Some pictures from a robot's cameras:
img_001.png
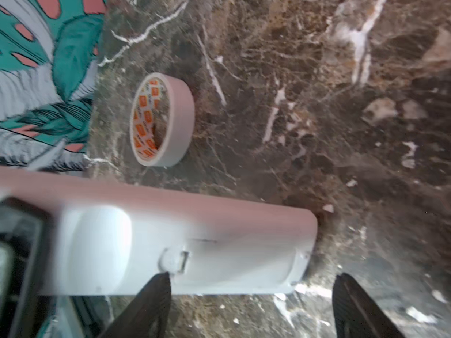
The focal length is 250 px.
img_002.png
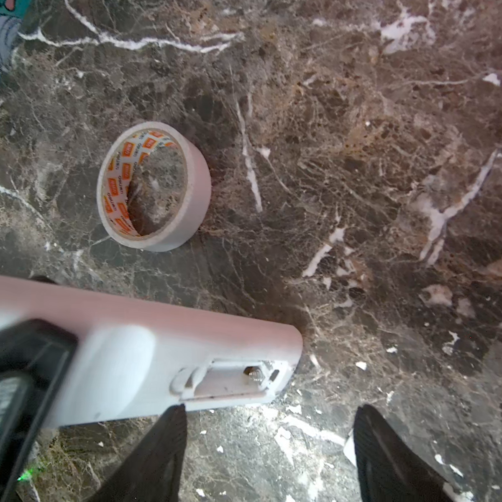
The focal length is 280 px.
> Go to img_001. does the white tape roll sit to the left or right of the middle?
left
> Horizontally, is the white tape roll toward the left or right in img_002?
left
